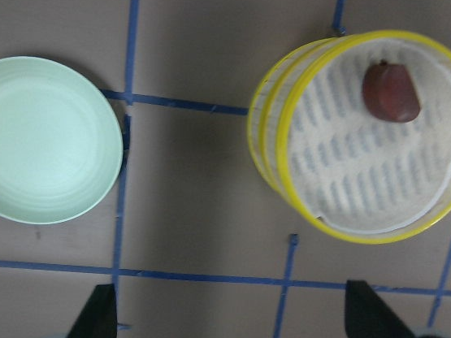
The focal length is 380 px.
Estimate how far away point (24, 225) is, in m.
0.49
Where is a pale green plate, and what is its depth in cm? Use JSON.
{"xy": [32, 140], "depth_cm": 45.9}
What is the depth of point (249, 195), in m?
0.51
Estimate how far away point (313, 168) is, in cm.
41.2
